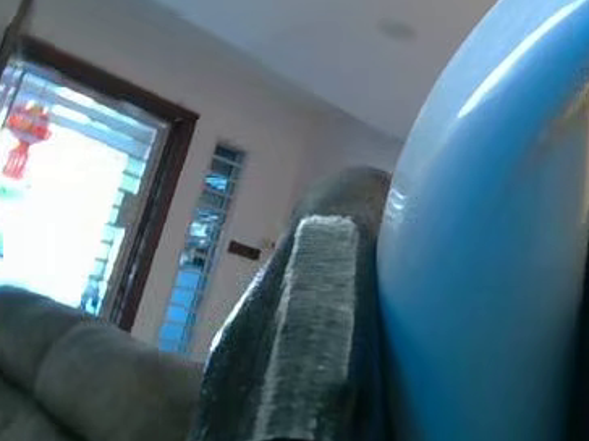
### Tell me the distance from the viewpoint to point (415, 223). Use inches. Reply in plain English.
Point (415, 223) sits about 2.4 inches away.

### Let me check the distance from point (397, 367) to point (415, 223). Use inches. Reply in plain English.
Around 0.6 inches, point to point.

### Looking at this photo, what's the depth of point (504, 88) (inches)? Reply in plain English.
2.2 inches or so.

